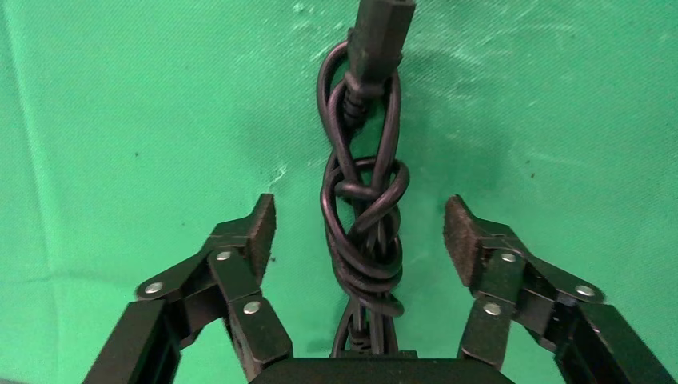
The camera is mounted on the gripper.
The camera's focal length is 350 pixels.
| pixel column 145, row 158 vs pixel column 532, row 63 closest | pixel column 532, row 63 |
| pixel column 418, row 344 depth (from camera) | 22.2 centimetres |
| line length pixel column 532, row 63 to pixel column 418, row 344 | 17.3 centimetres |
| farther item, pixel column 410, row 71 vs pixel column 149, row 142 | pixel column 149, row 142 |
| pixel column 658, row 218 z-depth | 17.6 centimetres |
